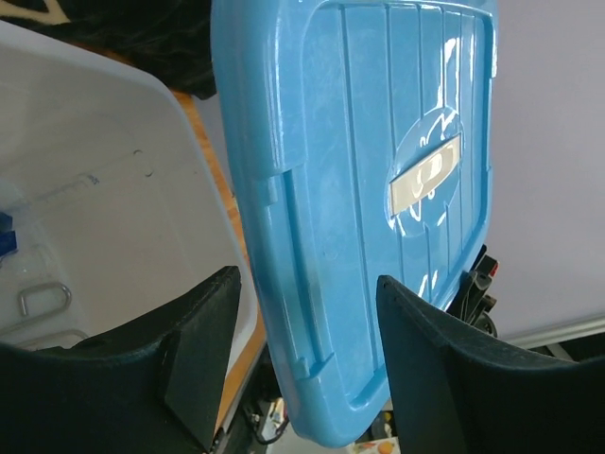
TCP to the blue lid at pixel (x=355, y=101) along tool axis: 8 cm
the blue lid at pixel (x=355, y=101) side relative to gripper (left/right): Right
